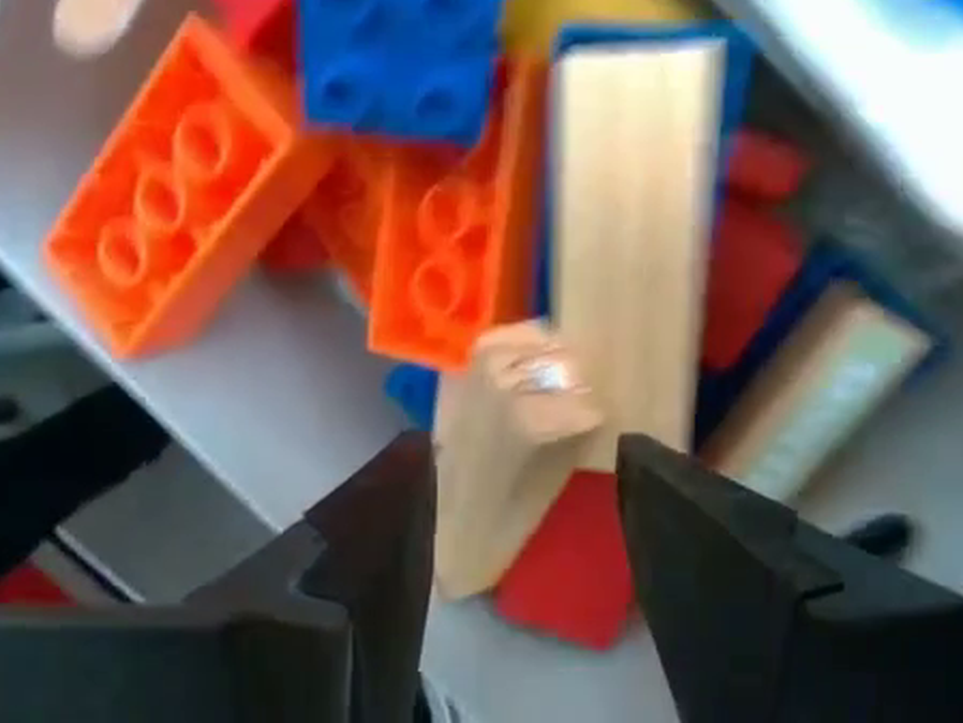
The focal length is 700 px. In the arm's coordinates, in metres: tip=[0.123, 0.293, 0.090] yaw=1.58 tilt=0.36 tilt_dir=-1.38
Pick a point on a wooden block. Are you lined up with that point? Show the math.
Wooden block: at (638, 93)
Spot straight below the gripper: (569, 394)
Offset right in the picture ≈ 0.006 m
Offset up in the picture ≈ 0.052 m
Picture right, in the arm's axes = (cos(yaw), sin(yaw)) = (cos(1.58), sin(1.58)) = (-0.009, 1.000)
Picture up, in the arm's axes = (-sin(yaw), cos(yaw)) = (-1.000, -0.009)
Move = offset right × picture right + offset up × picture up = 0.006 × (-0.009, 1.000) + 0.052 × (-1.000, -0.009) = (-0.052, 0.006) m
Goal = tip + move = (0.123, 0.293) + (-0.052, 0.006) = (0.071, 0.299) m
Distance to move = √((-0.052)² + 0.006²) = 0.052 m
Lined up (within 0.02 m)? 0.052 ≥ 0.02, so no
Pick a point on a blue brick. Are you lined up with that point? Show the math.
Blue brick: at (399, 7)
Spot straight below the gripper: (569, 394)
Offset right in the picture ≈ -0.029 m
Offset up in the picture ≈ 0.064 m
Picture right, in the arm's axes = (cos(yaw), sin(yaw)) = (cos(1.58), sin(1.58)) = (-0.009, 1.000)
Picture up, in the arm's axes = (-sin(yaw), cos(yaw)) = (-1.000, -0.009)
Move = offset right × picture right + offset up × picture up = -0.029 × (-0.009, 1.000) + 0.064 × (-1.000, -0.009) = (-0.064, -0.030) m
Goal = tip + move = (0.123, 0.293) + (-0.064, -0.030) = (0.059, 0.263) m
Distance to move = √((-0.064)² + (-0.030)²) = 0.071 m
Lined up (within 0.02 m)? 0.071 ≥ 0.02, so no
